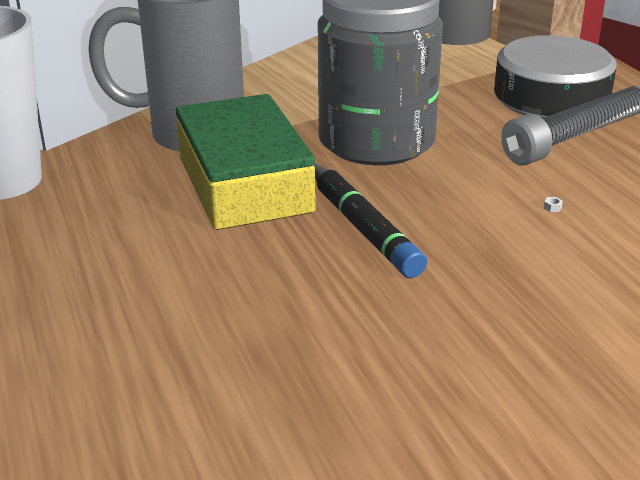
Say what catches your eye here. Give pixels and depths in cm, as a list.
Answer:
- sponge (245, 161): 55.0 cm
- bolt (556, 129): 62.4 cm

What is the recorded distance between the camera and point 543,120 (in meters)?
0.614

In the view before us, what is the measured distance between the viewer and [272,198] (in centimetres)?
55.9

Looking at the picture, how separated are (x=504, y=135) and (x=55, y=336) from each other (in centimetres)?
31.5

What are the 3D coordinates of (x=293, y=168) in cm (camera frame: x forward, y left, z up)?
(55.3, 1.5, 4.1)

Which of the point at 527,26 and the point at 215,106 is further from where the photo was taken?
the point at 527,26

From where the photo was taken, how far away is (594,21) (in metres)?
2.575

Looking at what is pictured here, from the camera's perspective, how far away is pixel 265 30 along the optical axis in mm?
774

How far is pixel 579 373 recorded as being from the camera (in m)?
0.450

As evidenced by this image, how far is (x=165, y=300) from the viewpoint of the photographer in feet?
1.644

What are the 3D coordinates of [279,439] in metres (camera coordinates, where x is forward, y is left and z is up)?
(0.414, 0.018, -0.086)

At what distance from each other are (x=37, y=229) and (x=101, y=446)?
0.192 m

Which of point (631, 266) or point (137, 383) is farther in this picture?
point (631, 266)

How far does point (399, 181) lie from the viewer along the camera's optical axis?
60.8cm

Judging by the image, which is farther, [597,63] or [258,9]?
[258,9]

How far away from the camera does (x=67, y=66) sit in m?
0.635

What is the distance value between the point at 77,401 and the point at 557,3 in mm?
516

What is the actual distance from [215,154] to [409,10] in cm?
14.5
